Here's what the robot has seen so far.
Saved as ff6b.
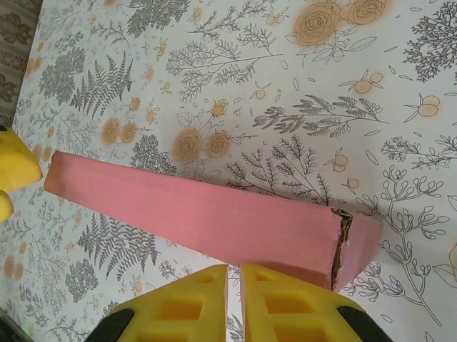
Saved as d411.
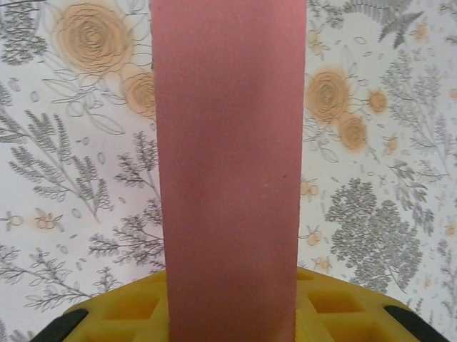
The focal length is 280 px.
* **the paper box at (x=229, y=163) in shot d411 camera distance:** 54 millimeters
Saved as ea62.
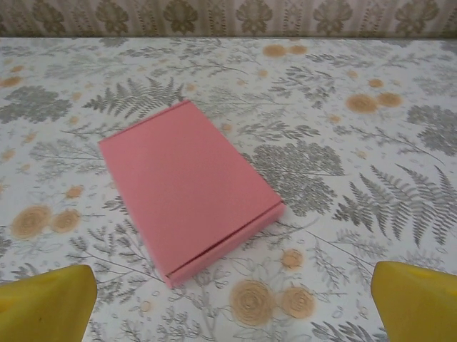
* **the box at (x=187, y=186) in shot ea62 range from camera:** 294 millimeters
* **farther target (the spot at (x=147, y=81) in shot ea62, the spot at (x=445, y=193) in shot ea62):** the spot at (x=147, y=81) in shot ea62
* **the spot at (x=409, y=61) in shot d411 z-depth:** 257 millimeters
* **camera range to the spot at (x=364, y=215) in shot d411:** 262 millimeters
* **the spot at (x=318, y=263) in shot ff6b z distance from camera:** 88 millimeters
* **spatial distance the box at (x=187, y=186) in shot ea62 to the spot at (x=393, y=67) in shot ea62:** 380 millimeters
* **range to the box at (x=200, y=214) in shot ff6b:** 117 millimeters
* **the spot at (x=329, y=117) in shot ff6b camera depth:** 227 millimeters
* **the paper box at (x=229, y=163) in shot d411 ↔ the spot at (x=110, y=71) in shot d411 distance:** 145 millimeters
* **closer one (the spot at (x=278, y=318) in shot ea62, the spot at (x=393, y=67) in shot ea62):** the spot at (x=278, y=318) in shot ea62
